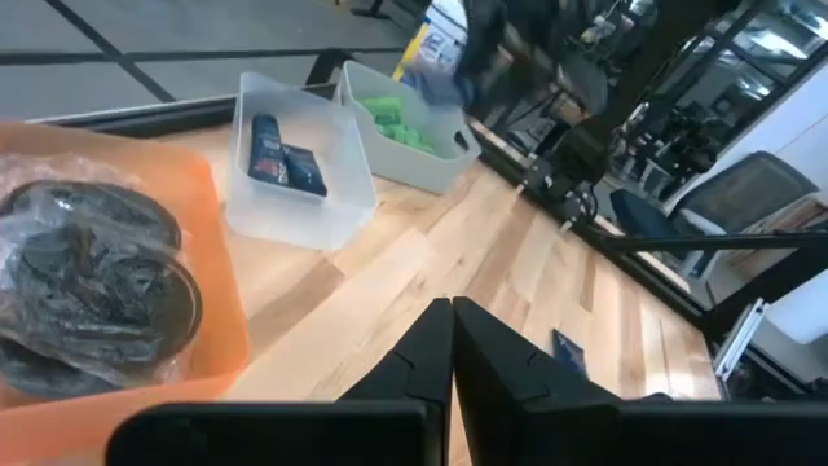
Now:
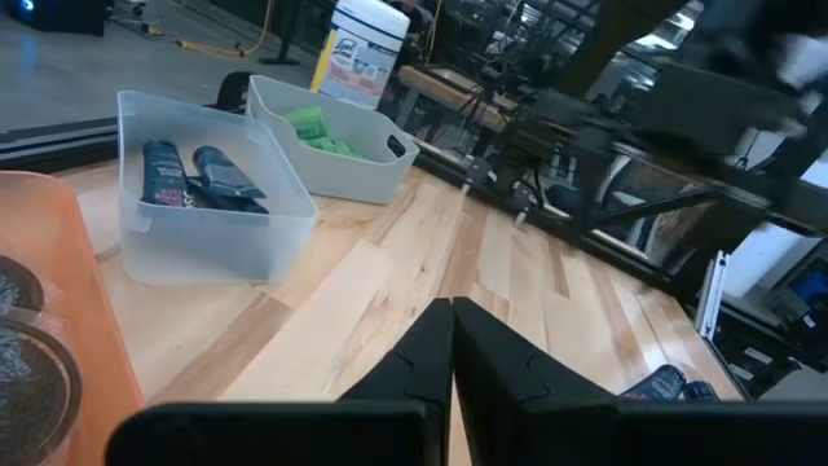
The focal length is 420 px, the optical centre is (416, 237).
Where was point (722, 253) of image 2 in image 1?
[762, 300]
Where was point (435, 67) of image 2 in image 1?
[524, 49]
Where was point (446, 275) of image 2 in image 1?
[480, 270]
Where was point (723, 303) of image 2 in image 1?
[753, 349]
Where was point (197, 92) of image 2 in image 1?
[294, 37]
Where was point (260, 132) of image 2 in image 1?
[345, 119]
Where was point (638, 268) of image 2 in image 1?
[671, 297]
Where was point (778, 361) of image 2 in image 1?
hidden
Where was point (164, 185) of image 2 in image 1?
[266, 155]
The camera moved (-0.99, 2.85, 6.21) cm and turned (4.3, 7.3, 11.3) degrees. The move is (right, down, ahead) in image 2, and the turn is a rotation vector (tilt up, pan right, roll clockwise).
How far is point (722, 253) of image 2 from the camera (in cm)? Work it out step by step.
In image 1: (762, 300)
Lens distortion: small
Corrected for the turn = (762, 300) rotated by (-4.3, -7.3, -11.3) degrees = (691, 267)
Parallax in x = 691 - 722 = -31 px
Pixels from centre = 691 - 416 = 275 px
Depth = (focal length * move right - pixels from centre * move ahead) / parallax = (420 * (-0.99) - 275 * 6.21) / (-31) = (-415.8 - 1707.75) / (-31) = -2123.55 / (-31) = 68.5 cm
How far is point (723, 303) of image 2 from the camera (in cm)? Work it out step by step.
In image 1: (753, 349)
Lens distortion: small
Corrected for the turn = (753, 349) rotated by (-4.3, -7.3, -11.3) degrees = (694, 313)
Parallax in x = 694 - 723 = -29 px
Pixels from centre = 694 - 416 = 278 px
Depth = (focal length * move right - pixels from centre * move ahead) / parallax = (420 * (-0.99) - 278 * 6.21) / (-29) = (-415.8 - 1726.38) / (-29) = -2142.18 / (-29) = 73.9 cm
